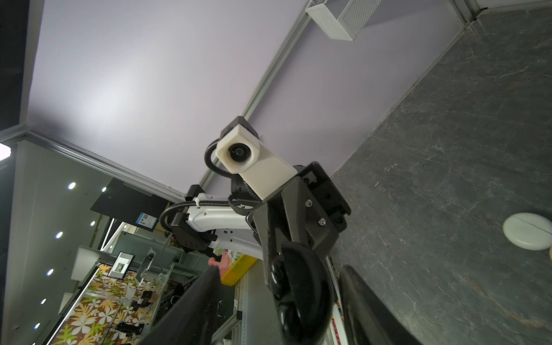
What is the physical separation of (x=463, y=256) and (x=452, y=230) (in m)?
0.04

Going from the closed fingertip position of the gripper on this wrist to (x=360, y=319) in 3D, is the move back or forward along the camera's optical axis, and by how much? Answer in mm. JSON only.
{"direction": "back", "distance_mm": 19}

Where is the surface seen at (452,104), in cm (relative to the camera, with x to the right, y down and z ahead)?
(42.1, -14.1, 46.4)

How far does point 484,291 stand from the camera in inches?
11.70

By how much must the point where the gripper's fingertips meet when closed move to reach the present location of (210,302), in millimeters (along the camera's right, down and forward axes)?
(-30, 4, -10)

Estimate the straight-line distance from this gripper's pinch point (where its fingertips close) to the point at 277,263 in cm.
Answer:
2.0

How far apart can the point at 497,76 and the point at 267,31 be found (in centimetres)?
54.3

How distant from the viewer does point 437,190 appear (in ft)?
1.35

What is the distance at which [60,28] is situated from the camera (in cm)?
49.7

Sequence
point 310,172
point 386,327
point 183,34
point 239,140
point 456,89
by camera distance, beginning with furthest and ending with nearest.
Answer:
point 183,34
point 456,89
point 310,172
point 239,140
point 386,327

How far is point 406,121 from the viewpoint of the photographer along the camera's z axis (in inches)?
21.78

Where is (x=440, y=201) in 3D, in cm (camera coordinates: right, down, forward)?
(33.5, 6.6, 39.8)

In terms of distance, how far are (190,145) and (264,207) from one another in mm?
575

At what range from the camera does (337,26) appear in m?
0.45

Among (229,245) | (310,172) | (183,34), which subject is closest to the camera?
(310,172)

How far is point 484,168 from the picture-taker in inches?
14.23

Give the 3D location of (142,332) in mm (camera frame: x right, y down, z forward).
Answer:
(-1508, 1712, 2146)

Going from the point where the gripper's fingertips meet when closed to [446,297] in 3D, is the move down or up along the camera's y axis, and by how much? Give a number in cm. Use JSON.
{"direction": "down", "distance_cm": 15.6}

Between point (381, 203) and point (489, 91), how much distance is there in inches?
12.37

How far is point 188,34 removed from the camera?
0.53 meters

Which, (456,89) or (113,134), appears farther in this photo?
(113,134)

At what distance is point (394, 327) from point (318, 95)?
2.091 feet

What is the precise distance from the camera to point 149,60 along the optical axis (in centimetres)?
54.8

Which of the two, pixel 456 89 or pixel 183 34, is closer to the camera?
pixel 456 89

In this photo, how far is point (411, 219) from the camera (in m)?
0.43

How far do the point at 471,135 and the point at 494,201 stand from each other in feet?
0.46

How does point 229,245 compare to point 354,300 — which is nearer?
point 354,300
